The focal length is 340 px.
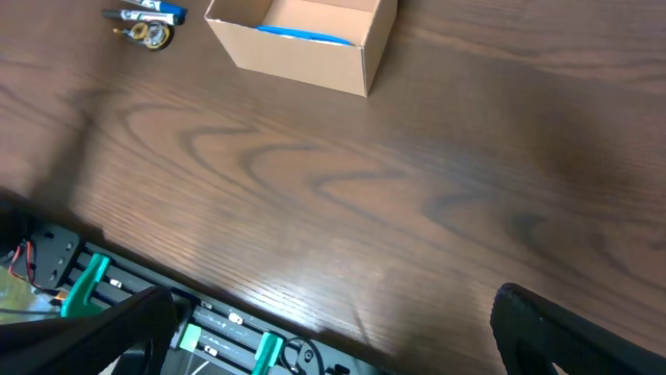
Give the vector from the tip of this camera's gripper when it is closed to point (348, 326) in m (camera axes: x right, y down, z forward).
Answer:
(0.020, 0.116, 0.267)

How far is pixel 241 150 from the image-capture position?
0.44 meters

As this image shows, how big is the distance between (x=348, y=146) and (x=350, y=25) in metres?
0.18

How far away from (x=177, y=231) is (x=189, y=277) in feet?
0.20

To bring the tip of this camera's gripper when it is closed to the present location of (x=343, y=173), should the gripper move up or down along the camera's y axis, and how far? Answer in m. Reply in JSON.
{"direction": "up", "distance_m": 0.050}

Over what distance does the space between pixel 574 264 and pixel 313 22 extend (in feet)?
1.44

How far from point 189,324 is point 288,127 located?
0.26 metres

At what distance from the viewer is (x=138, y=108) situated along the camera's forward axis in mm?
481

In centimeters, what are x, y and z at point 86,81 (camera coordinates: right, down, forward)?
(-37.0, -15.9, 50.9)

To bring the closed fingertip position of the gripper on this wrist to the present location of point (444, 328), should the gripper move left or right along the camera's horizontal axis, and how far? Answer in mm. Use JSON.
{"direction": "right", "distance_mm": 119}

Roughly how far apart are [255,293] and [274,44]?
28.6 cm

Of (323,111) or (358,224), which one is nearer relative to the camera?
(358,224)

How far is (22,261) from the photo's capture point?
394 millimetres

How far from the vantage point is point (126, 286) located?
0.39 meters

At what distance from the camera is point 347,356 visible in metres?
0.33

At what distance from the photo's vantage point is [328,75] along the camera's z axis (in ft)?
1.36

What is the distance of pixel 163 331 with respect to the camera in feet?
0.30

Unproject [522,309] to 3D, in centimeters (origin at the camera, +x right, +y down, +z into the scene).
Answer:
(4.5, 2.9, 7.9)

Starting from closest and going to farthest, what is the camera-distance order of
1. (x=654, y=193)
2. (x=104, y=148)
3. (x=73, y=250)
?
1. (x=654, y=193)
2. (x=73, y=250)
3. (x=104, y=148)

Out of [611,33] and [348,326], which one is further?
[611,33]

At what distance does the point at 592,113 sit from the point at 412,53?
22.3 centimetres

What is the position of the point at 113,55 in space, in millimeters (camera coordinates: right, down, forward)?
(-333, -201, 515)

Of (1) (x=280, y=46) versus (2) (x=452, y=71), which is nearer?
(1) (x=280, y=46)

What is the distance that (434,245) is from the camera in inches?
14.66

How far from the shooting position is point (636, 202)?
0.36 meters

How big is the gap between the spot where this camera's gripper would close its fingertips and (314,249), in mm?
298

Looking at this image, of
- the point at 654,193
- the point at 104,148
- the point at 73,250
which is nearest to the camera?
the point at 654,193
